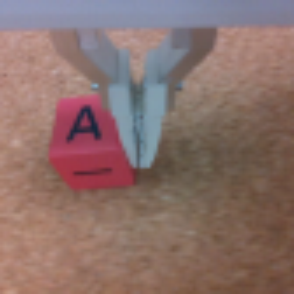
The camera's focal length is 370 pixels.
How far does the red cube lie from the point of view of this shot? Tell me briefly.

0.243 m.

